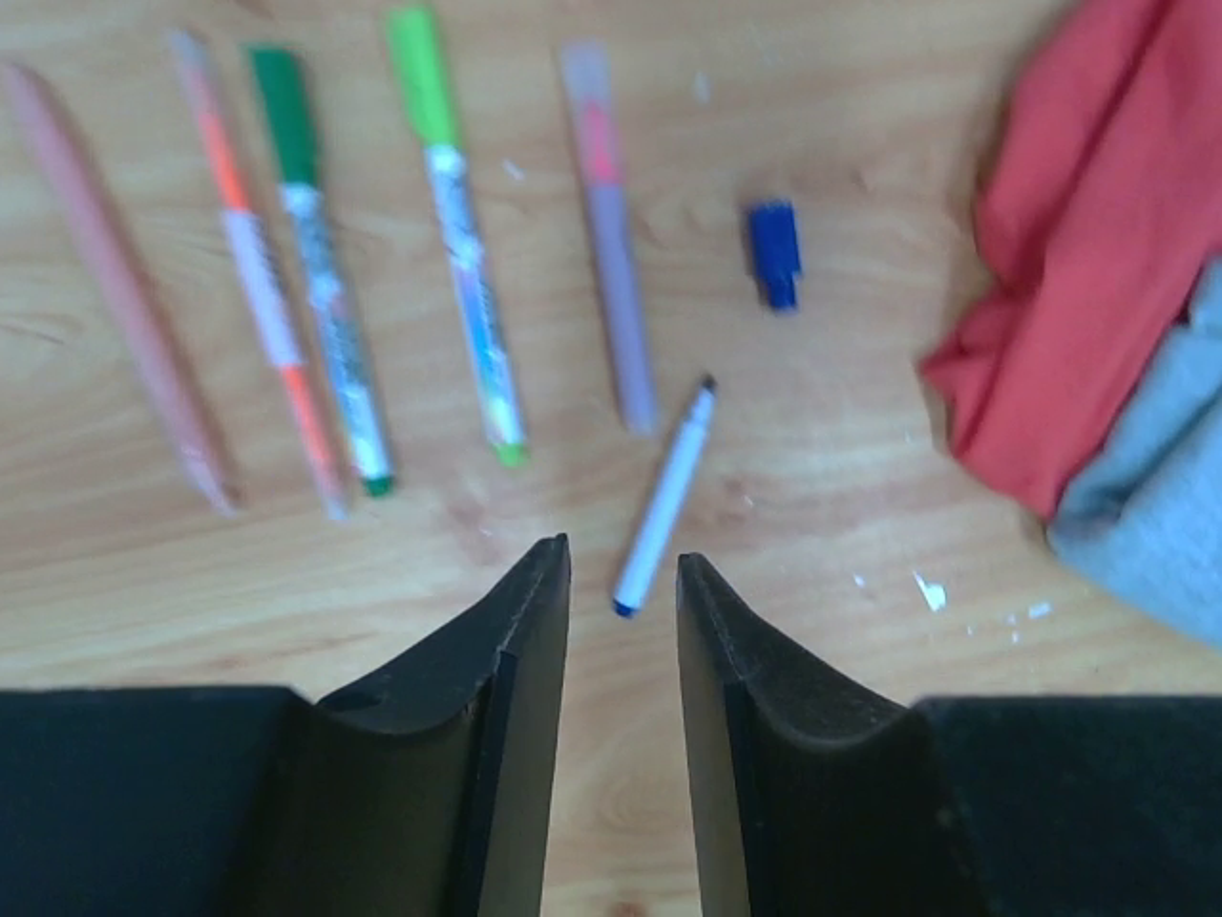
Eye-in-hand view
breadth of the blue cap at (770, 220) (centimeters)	1.4
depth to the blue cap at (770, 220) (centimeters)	23.2
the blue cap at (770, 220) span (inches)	1.3
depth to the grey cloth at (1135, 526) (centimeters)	23.3
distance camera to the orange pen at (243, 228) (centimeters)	23.2
